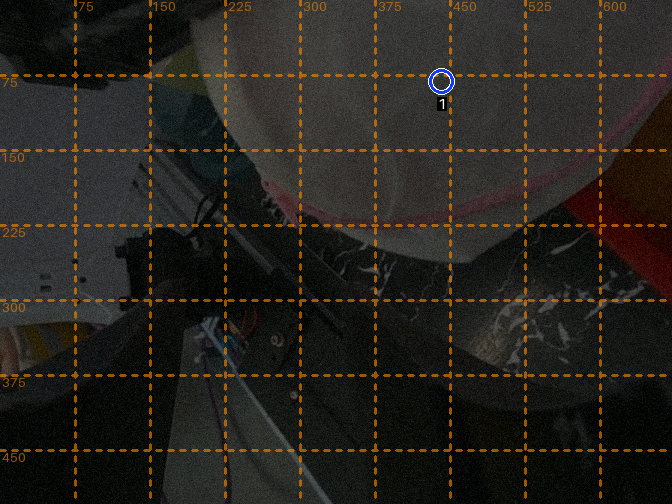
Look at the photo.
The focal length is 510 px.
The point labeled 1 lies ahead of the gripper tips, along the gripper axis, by 2 in.
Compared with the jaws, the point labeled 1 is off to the right.
